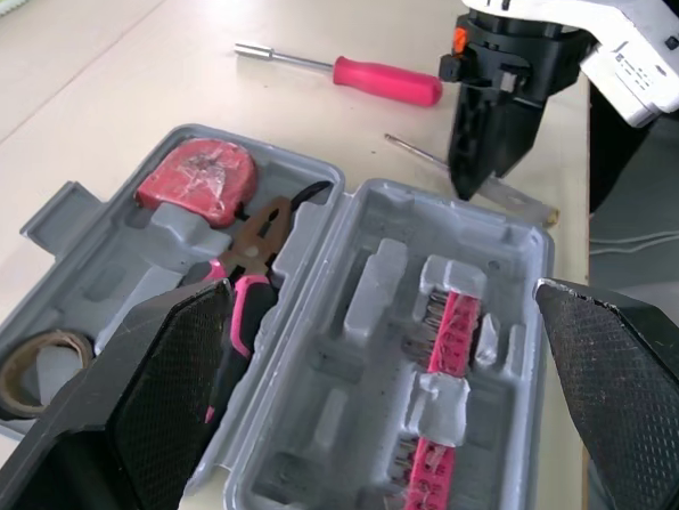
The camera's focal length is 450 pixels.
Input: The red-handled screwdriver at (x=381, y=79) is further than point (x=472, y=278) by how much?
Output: Depth difference is 11.4 cm.
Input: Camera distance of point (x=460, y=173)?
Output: 27.4 cm, roughly.
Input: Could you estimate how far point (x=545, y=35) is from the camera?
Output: Looks like 21.2 cm.
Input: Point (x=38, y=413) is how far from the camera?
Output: Depth: 19.5 cm.
